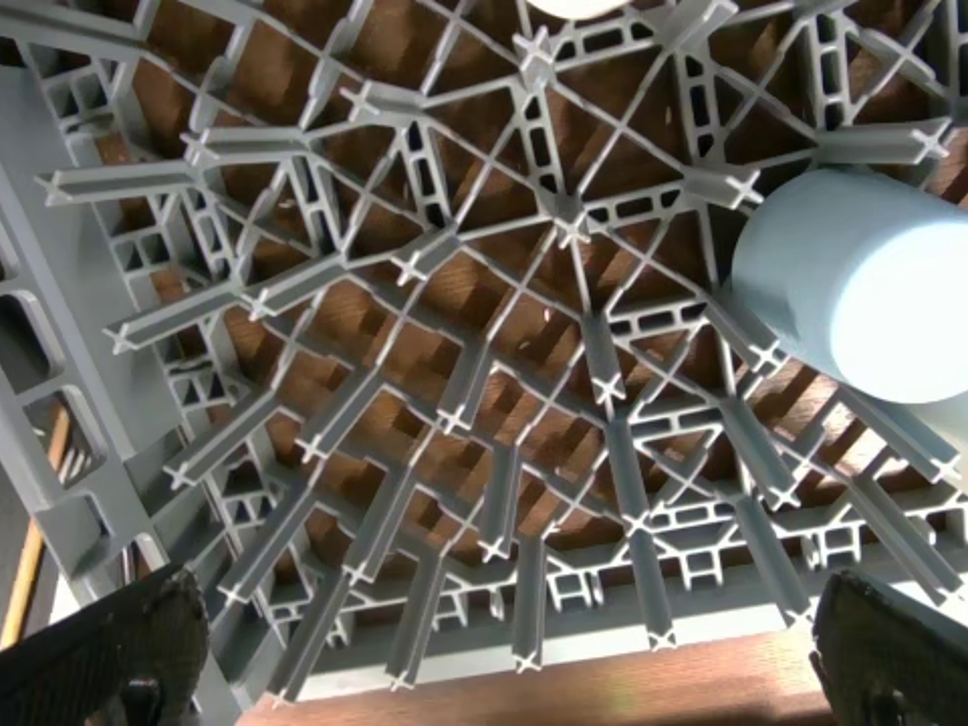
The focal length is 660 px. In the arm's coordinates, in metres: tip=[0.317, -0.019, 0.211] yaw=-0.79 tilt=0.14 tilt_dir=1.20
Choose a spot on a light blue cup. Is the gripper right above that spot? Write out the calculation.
Light blue cup: pixel (902, 273)
Going straight down, the gripper lands at: (542, 308)
Error right in the picture ~ 0.102 m
Error up in the picture ~ 0.032 m
Picture right, in the arm's axes = (cos(yaw), sin(yaw)) = (cos(-0.79), sin(-0.79)) = (0.704, -0.710)
Picture up, in the arm's axes = (-sin(yaw), cos(yaw)) = (0.710, 0.704)
Move = error right * picture right + error up * picture up = 0.102 * (0.704, -0.710) + 0.032 * (0.710, 0.704) = (0.095, -0.050) m
Goal = tip + move = (0.317, -0.019) + (0.095, -0.050) = (0.412, -0.069) m
Distance to move = sqrt(0.095**2 + (-0.050)**2) = 0.107 m
Lined up (within 0.02 m)? 0.107 >= 0.02, so no
